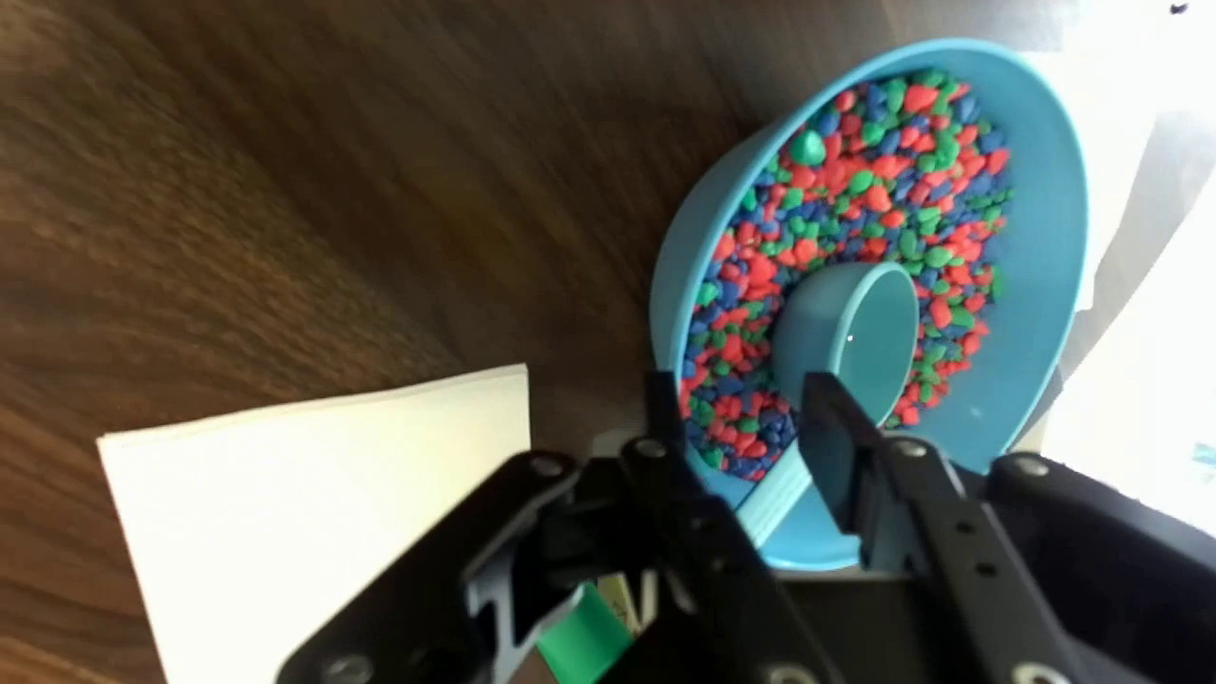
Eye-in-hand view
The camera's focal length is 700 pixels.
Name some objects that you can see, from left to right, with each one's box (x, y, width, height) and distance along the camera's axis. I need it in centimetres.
- white paper napkin: [98, 366, 432, 318], 21.7 cm
- colorful pebble: [680, 69, 333, 412], 25.7 cm
- green plastic object: [789, 130, 37, 35], 23.4 cm

